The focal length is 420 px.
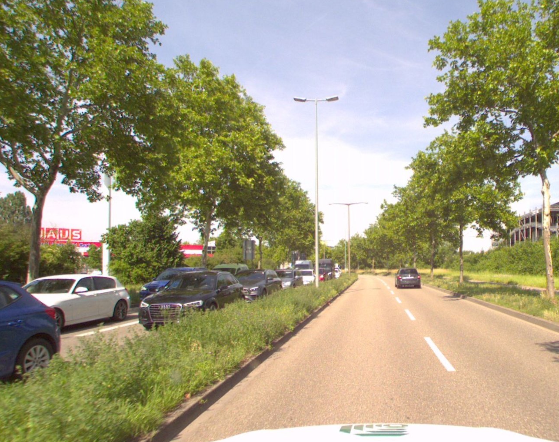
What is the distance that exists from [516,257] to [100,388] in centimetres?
5473

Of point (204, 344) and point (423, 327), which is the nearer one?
point (204, 344)

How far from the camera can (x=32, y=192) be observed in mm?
16913

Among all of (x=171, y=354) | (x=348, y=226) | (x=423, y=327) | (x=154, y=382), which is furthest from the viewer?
(x=348, y=226)

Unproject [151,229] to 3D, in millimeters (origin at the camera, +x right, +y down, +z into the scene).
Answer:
(-10411, 918, 39152)

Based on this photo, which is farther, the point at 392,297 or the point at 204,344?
the point at 392,297

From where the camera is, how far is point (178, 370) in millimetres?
4939

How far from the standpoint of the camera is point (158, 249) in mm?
39125

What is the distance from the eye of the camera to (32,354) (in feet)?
20.5

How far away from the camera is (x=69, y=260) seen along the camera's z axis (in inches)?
1151

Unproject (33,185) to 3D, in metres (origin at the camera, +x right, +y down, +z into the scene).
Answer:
(-9.30, -1.24, 19.25)

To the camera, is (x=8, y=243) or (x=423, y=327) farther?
(x=8, y=243)

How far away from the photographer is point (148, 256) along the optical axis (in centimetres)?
3868

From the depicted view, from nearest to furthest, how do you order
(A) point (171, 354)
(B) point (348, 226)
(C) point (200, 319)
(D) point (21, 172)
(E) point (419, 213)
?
(A) point (171, 354) < (C) point (200, 319) < (D) point (21, 172) < (E) point (419, 213) < (B) point (348, 226)

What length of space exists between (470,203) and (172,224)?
893 inches

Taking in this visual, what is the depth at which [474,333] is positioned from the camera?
8718 mm

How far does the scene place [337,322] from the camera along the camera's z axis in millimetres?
11808

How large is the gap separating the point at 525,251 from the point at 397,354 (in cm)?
4861

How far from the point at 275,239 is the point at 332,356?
52079 mm

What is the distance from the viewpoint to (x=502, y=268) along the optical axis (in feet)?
164

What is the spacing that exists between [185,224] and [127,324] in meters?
22.6

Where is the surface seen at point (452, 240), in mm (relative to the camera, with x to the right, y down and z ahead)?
(18400, 1911, 42175)

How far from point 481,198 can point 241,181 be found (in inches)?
580
